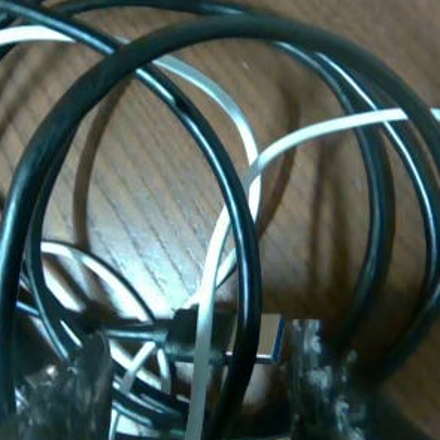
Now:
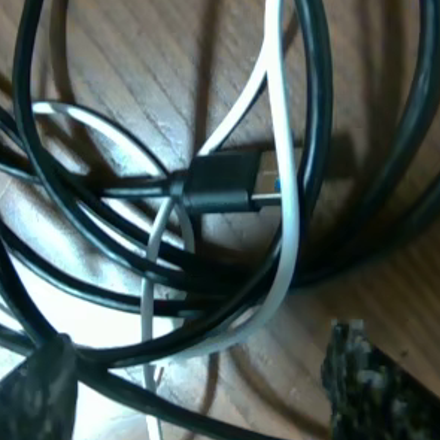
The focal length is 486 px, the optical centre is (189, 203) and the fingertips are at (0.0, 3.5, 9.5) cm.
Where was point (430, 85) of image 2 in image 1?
[375, 272]
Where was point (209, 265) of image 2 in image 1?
[179, 404]
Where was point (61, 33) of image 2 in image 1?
[84, 190]
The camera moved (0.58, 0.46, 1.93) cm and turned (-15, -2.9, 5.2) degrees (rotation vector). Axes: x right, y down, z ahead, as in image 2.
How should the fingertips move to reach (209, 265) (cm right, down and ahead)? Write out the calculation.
In image 1: (179, 404)
Lens distortion: small
With the camera's turn undone = (179, 404) rotated by (15, 2.9, -5.2) degrees = (215, 266)
Disparity in x = 215 - 209 = 6 px, too small to triangulate
Depth by eye ~ 12.3 cm
Right of the camera = (x - centre x) * depth / focal length = (209 - 189) * 12.3 / 486 = 0.5 cm
Down from the camera = (y - centre y) * depth / focal length = (265 - 203) * 12.3 / 486 = 1.6 cm
From the fingertips = (right, down, depth) - fingertips = (0.5, 1.6, 12.3) - (0.0, 3.5, 9.5) = (0.5, -1.9, 2.8) cm
Between the fingers? no
